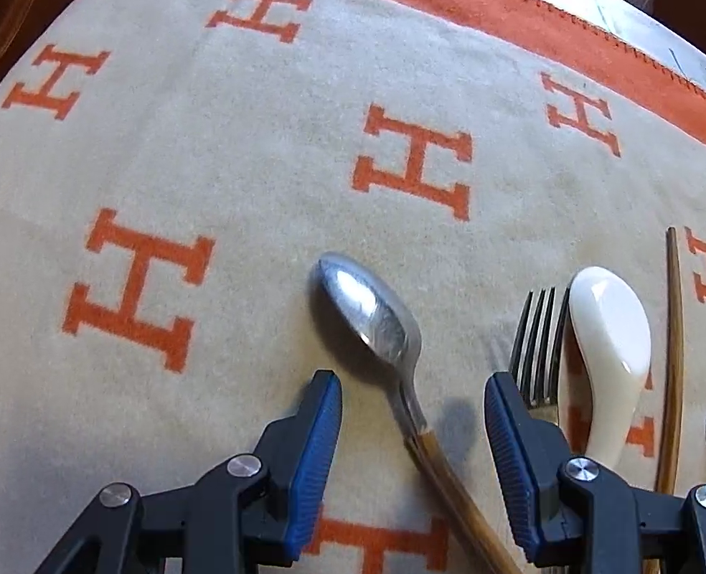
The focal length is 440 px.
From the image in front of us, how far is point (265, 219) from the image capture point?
14.8 cm

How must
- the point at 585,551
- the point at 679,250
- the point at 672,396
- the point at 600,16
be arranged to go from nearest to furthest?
the point at 585,551 < the point at 672,396 < the point at 679,250 < the point at 600,16

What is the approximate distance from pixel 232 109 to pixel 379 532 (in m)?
0.160

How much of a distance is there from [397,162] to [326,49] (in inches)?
2.78

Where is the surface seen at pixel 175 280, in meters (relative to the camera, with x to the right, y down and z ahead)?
(-0.058, -0.002, 0.135)

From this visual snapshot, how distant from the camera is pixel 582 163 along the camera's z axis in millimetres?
185

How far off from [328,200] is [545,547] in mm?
126

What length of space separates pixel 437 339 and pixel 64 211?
0.466ft

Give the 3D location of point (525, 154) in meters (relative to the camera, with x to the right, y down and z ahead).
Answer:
(0.076, -0.059, 0.179)

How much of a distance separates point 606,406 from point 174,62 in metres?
0.220

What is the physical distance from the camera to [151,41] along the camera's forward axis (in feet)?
0.559

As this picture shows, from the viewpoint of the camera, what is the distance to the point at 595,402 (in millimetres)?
128

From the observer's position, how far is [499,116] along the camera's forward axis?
0.607 ft

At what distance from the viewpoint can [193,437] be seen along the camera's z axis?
119 mm

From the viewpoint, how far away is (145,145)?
151 mm

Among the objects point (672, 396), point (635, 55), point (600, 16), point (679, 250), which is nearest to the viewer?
point (672, 396)

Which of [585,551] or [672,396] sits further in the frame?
[672,396]

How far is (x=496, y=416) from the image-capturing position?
0.105 meters

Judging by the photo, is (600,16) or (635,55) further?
(600,16)

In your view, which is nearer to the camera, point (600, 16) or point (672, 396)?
point (672, 396)

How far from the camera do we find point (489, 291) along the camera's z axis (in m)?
0.151

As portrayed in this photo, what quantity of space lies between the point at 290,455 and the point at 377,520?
0.047 m

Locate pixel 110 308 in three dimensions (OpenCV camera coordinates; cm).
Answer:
(-7.9, 0.7, 12.8)
